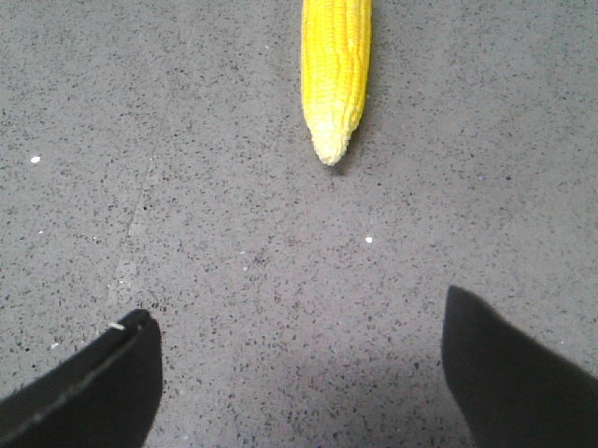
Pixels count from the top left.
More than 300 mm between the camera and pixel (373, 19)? yes
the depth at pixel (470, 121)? around 32.3 cm
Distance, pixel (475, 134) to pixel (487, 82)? around 5.2 cm
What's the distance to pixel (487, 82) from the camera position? around 34.1 cm
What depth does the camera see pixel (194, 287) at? around 26.6 cm
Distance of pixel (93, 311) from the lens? around 26.1 cm
